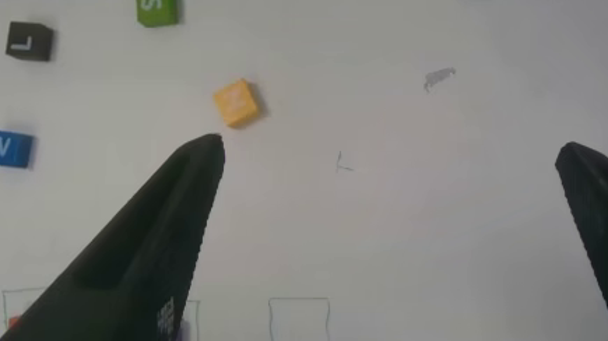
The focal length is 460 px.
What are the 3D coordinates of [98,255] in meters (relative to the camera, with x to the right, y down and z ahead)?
(-0.038, 0.016, 0.090)

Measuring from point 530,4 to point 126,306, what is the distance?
387 millimetres

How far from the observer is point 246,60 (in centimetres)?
39.6

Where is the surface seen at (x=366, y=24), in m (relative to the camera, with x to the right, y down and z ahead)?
(0.054, -0.123, 0.380)

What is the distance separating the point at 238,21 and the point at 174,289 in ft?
1.112

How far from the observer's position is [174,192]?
0.349 feet

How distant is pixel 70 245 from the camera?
0.411m

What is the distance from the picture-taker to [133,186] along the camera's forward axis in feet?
1.334

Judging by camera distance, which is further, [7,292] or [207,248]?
[7,292]

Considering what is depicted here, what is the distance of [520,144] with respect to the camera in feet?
1.148

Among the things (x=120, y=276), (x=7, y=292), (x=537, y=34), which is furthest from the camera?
(x=7, y=292)

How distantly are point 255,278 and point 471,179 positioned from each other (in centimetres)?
19.5

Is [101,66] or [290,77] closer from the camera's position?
[290,77]

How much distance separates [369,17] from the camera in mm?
380

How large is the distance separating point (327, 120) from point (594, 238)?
0.951 feet

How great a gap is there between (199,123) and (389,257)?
0.196m

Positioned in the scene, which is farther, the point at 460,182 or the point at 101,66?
the point at 101,66

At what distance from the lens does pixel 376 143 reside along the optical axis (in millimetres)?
371

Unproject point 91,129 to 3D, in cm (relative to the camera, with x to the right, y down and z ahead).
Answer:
(-18.3, -3.6, 41.6)

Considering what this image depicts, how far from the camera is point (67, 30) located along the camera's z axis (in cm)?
42.8

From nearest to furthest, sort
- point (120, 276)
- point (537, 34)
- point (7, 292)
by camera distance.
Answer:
point (120, 276), point (537, 34), point (7, 292)

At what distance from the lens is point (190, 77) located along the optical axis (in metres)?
0.404

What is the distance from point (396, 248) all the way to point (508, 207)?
0.314 feet
